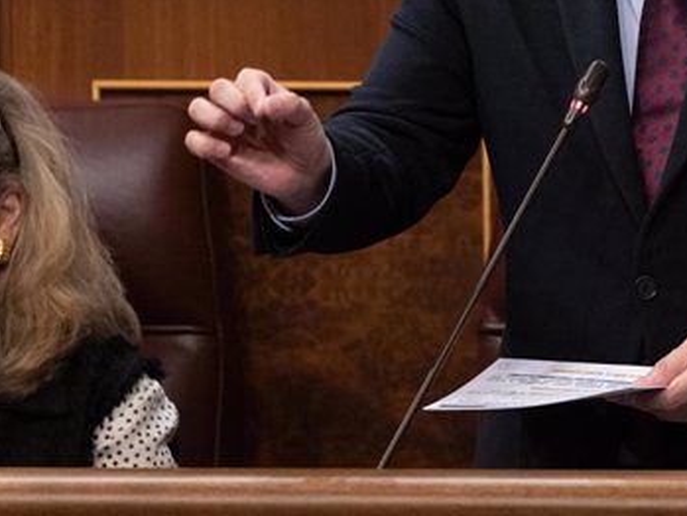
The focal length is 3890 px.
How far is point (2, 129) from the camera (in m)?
3.366
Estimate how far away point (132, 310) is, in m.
3.435
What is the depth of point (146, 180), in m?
3.480
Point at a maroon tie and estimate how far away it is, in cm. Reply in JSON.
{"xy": [664, 46], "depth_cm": 318.7}
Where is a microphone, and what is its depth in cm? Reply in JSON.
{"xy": [569, 121], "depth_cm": 294.6}
